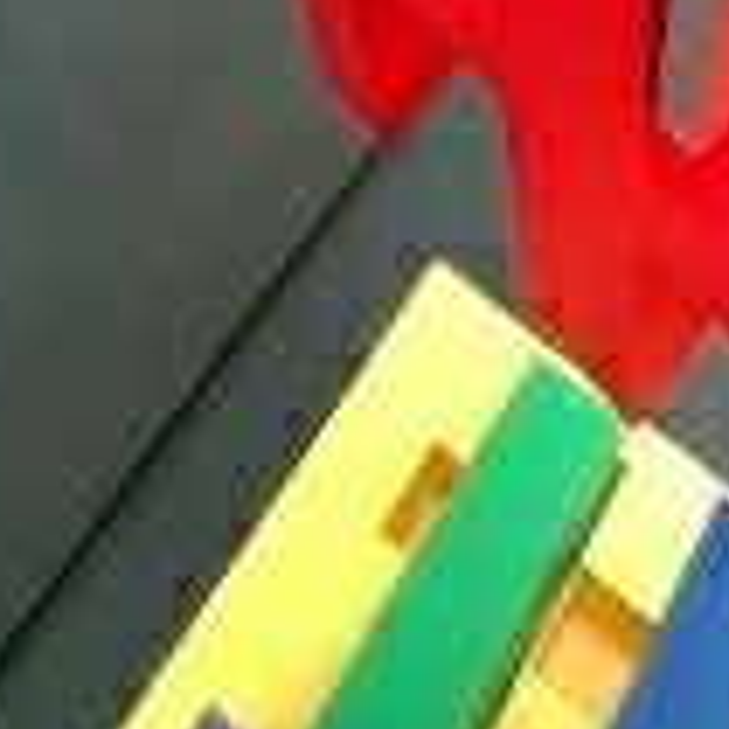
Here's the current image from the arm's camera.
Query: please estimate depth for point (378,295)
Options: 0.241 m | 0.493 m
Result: 0.493 m
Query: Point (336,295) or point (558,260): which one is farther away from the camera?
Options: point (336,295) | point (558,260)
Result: point (336,295)
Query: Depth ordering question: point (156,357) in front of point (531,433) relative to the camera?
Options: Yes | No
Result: No
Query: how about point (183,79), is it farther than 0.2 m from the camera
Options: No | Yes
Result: Yes
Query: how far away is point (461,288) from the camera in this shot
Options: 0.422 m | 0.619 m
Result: 0.422 m
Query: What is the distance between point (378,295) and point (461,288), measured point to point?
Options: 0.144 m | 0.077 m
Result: 0.077 m
